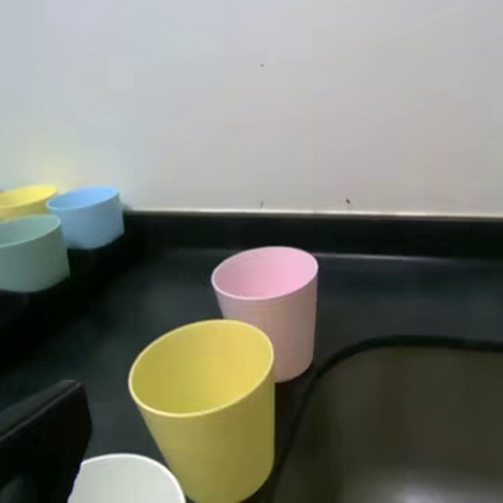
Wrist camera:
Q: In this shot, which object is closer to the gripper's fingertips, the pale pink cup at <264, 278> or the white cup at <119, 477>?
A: The white cup.
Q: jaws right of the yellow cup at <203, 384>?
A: Yes.
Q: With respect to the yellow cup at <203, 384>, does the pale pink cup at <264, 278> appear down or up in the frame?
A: Up.
